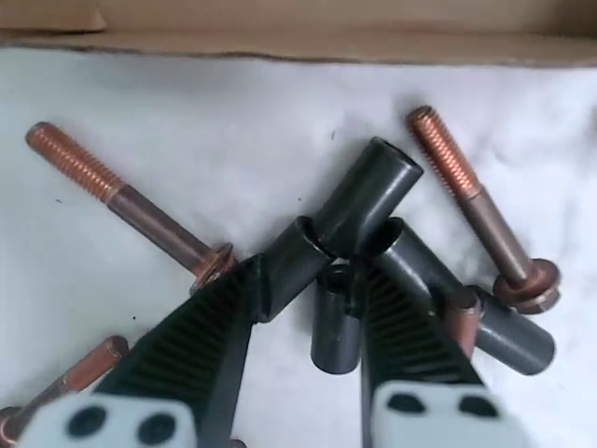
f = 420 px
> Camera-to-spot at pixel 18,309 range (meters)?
Maybe 0.166 m.
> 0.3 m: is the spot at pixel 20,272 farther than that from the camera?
No
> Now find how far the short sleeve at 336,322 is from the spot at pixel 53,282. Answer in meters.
Around 0.108 m, point to point.
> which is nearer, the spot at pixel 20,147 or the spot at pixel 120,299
The spot at pixel 20,147 is the nearer one.
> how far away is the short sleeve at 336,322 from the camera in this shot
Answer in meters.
Looks like 0.141 m.
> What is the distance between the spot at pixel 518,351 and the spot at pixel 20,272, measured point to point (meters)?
Somewhere around 0.183 m.
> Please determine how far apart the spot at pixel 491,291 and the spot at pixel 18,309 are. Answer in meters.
Straight line: 0.181 m.
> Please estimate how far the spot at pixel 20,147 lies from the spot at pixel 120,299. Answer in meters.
My estimate is 0.063 m.
